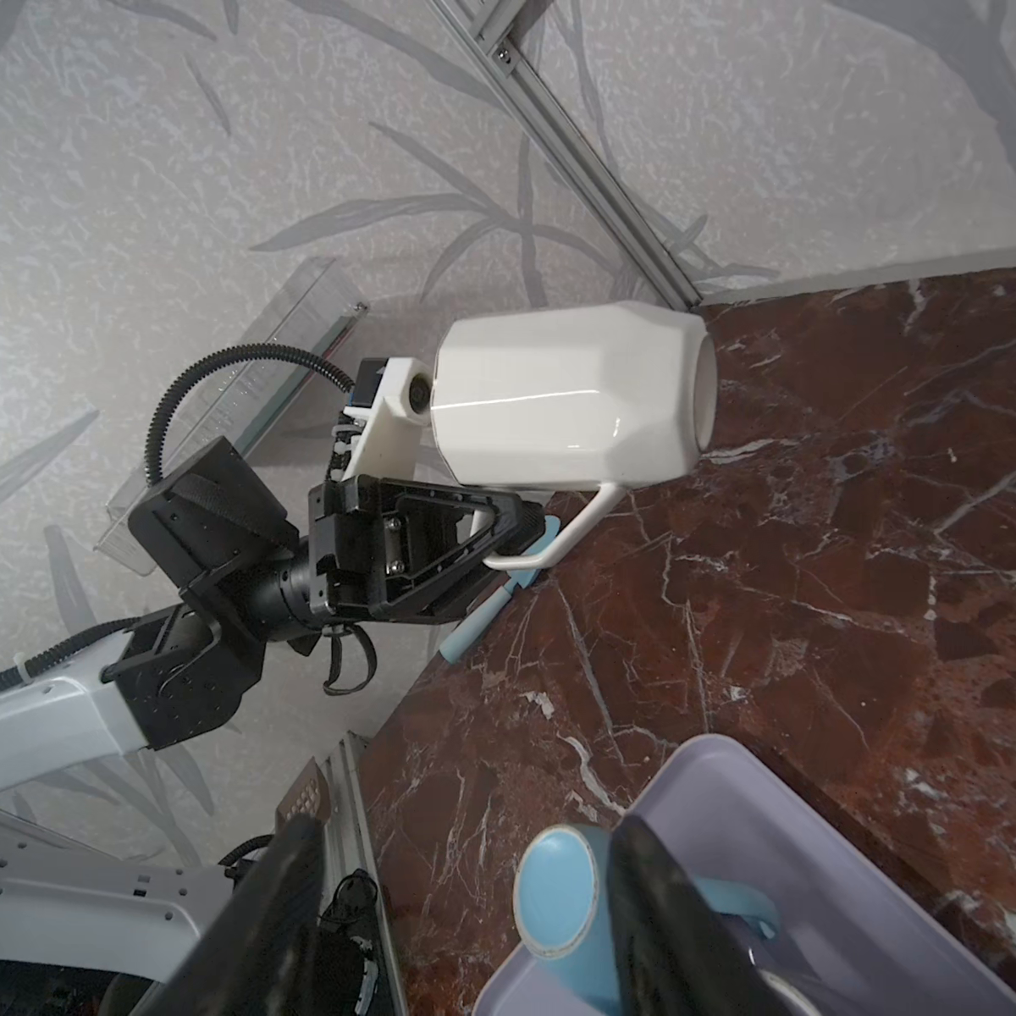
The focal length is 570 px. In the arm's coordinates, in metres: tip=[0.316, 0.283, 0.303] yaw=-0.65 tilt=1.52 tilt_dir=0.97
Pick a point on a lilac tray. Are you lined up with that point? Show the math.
Lilac tray: pixel (864, 954)
Going straight down, the gripper lands: below the image
Gap right in the image ~ -0.016 m
Gap up in the image ~ 0.076 m
Image right, in the arm's axes = (cos(yaw), sin(yaw)) = (cos(-0.65), sin(-0.65)) = (0.796, -0.605)
Image up, in the arm's axes = (-sin(yaw), cos(yaw)) = (0.605, 0.796)
Move = gap right * image right + gap up * image up = -0.016 * (0.796, -0.605) + 0.076 * (0.605, 0.796) = (0.033, 0.070) m
Goal = tip + move = (0.316, 0.283) + (0.033, 0.070) = (0.349, 0.353) m
Distance to move = sqrt(0.033**2 + 0.070**2) = 0.077 m
Lined up (within 0.02 m)? 0.077 >= 0.02, so no
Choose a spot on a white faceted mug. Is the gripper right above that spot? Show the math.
White faceted mug: pixel (571, 396)
Going straight down, the gripper lands: below the image
Gap right in the image ~ 0.042 m
Gap up in the image ~ 0.164 m
Image right, in the arm's axes = (cos(yaw), sin(yaw)) = (cos(-0.65), sin(-0.65)) = (0.796, -0.605)
Image up, in the arm's axes = (-sin(yaw), cos(yaw)) = (0.605, 0.796)
Move = gap right * image right + gap up * image up = 0.042 * (0.796, -0.605) + 0.164 * (0.605, 0.796) = (0.133, 0.105) m
Goal = tip + move = (0.316, 0.283) + (0.133, 0.105) = (0.449, 0.388) m
Distance to move = sqrt(0.133**2 + 0.105**2) = 0.169 m
Lined up (within 0.02 m)? 0.169 >= 0.02, so no
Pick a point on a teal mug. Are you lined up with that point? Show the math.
Teal mug: pixel (559, 891)
Going straight down, the gripper lands: below the image
Gap right in the image ~ -0.114 m
Gap up in the image ~ 0.103 m
Image right, in the arm's axes = (cos(yaw), sin(yaw)) = (cos(-0.65), sin(-0.65)) = (0.796, -0.605)
Image up, in the arm's axes = (-sin(yaw), cos(yaw)) = (0.605, 0.796)
Move = gap right * image right + gap up * image up = -0.114 * (0.796, -0.605) + 0.103 * (0.605, 0.796) = (-0.028, 0.151) m
Goal = tip + move = (0.316, 0.283) + (-0.028, 0.151) = (0.288, 0.434) m
Distance to move = sqrt((-0.028)**2 + 0.151**2) = 0.154 m
Lined up (within 0.02 m)? 0.154 >= 0.02, so no
